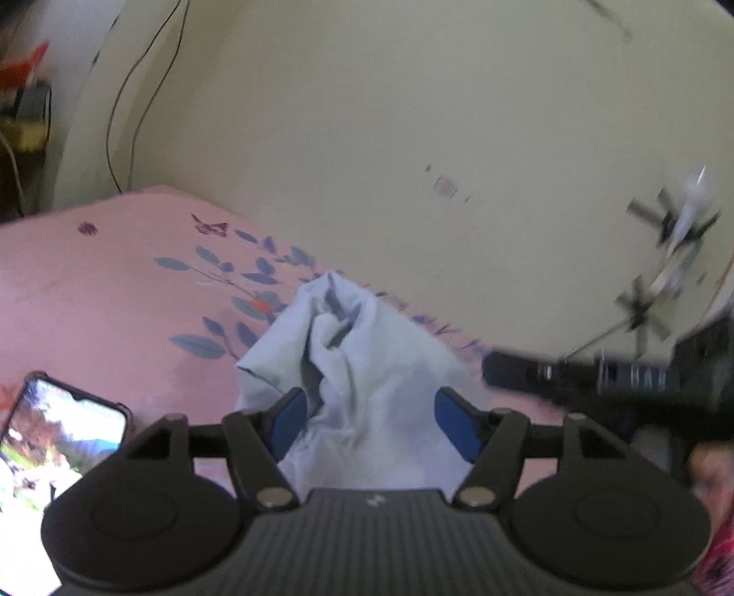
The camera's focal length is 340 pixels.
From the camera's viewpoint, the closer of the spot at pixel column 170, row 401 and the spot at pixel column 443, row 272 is the spot at pixel column 170, row 401.
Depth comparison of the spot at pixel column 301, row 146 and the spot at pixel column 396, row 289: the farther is the spot at pixel column 396, row 289.
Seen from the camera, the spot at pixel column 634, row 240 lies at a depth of four hundred ninety-nine millimetres.
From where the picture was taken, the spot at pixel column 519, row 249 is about five hundred twenty-two millimetres away.
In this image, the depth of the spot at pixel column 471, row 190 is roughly four hundred eighty-five millimetres.
